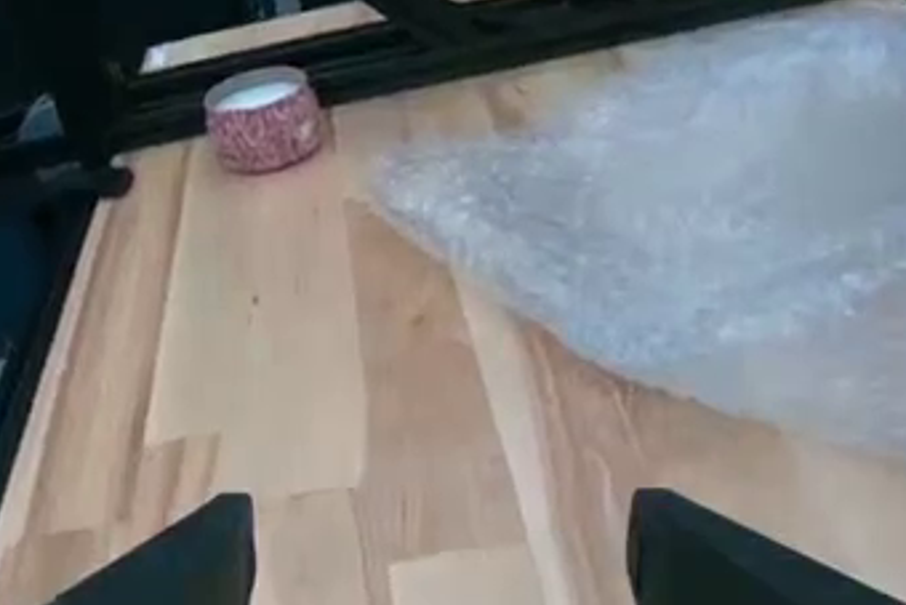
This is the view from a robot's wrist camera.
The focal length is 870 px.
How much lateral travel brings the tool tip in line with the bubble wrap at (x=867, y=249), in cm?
right 18.8 cm
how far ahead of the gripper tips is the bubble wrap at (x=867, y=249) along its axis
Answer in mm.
approximately 234 mm
